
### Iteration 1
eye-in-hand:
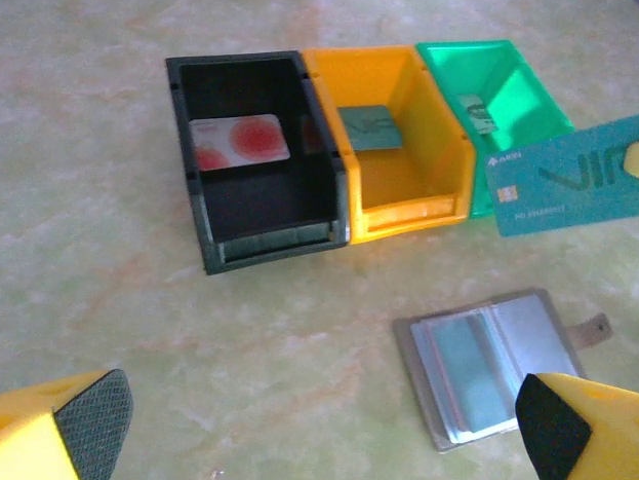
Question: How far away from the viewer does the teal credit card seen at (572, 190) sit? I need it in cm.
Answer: 23.2 centimeters


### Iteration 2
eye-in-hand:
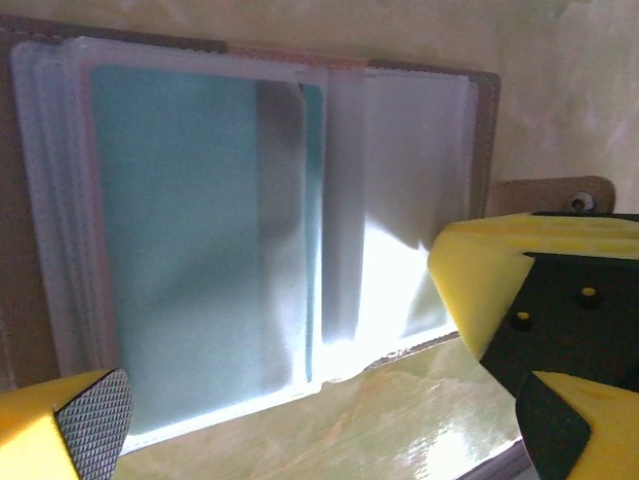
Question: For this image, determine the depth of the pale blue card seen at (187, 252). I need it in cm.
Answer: 9.6 centimeters

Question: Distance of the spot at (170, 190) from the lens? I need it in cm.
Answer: 9.2 centimeters

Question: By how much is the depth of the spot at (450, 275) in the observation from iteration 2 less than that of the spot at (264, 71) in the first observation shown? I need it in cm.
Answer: 24.3 centimeters


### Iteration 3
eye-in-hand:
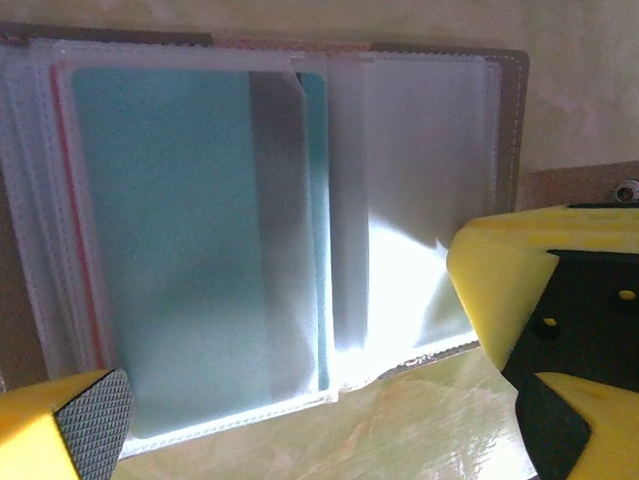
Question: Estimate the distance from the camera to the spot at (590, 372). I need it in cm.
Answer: 9.4 centimeters


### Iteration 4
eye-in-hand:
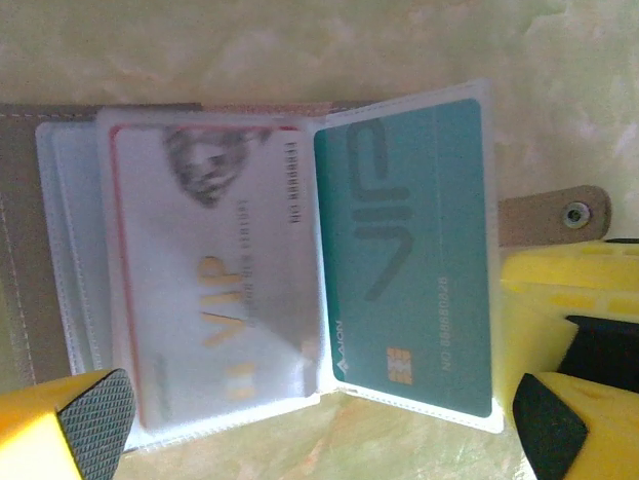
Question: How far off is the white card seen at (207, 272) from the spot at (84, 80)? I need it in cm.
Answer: 6.6 centimeters


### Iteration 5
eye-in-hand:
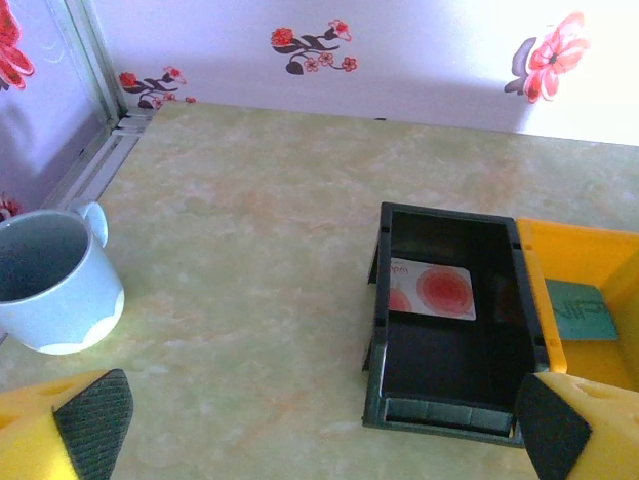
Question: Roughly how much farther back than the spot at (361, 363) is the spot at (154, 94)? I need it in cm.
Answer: 25.9 centimeters

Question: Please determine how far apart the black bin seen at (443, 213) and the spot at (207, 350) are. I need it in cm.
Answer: 24.1 centimeters

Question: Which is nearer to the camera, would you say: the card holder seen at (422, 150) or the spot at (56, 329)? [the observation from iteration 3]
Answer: the spot at (56, 329)

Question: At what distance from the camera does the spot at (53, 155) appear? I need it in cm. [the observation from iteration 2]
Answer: 8.4 centimeters


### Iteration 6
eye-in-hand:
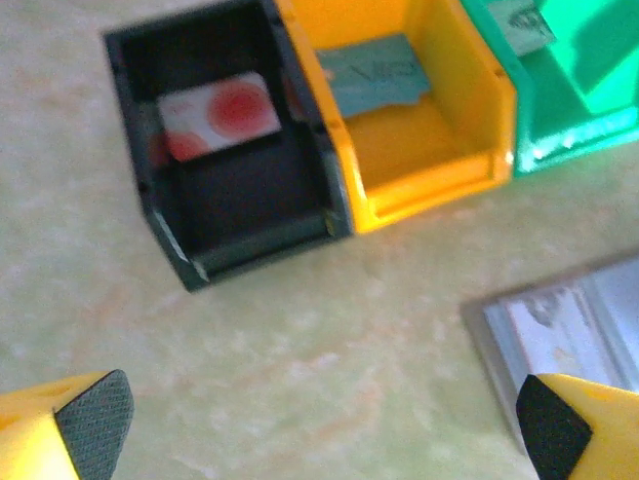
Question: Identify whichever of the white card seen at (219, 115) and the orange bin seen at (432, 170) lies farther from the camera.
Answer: the white card

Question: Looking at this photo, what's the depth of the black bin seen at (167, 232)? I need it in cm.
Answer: 24.2 centimeters

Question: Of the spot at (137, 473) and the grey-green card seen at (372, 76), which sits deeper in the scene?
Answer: the grey-green card seen at (372, 76)

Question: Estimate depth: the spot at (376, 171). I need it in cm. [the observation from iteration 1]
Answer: 41.7 centimeters

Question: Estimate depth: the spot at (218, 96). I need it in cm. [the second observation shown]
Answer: 9.4 centimeters

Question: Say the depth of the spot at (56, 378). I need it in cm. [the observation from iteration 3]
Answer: 9.3 centimeters

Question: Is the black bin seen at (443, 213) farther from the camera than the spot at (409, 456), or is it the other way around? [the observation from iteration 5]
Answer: the black bin seen at (443, 213)

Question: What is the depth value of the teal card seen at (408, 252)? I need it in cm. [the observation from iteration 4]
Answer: 11.7 centimeters

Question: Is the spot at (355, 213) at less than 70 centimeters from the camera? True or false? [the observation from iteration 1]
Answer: true

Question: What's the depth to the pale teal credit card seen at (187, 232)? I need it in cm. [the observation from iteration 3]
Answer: 9.3 centimeters

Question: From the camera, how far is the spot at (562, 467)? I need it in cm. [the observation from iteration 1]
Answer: 8.1 centimeters

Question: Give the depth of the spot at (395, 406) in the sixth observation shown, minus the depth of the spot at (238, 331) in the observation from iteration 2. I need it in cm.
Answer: 16.7 centimeters

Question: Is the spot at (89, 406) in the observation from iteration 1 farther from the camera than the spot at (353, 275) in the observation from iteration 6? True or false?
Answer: false

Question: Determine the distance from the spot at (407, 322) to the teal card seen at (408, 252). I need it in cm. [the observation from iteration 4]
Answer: 2.1 centimeters

